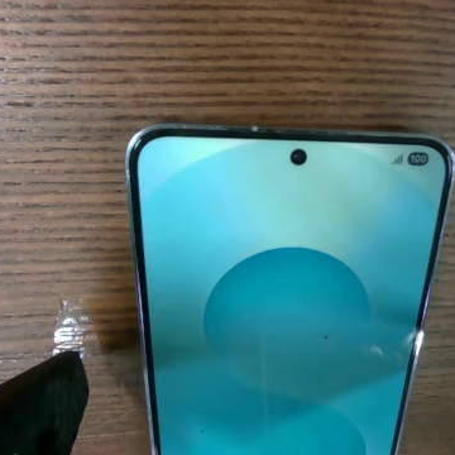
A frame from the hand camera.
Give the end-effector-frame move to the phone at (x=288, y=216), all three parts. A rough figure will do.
right: 0.00 m, up: 0.04 m and forward: 0.01 m

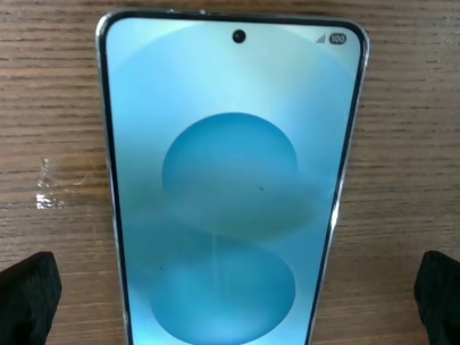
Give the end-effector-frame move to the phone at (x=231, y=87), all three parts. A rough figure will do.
left: 0.00 m, up: 0.04 m and forward: 0.02 m

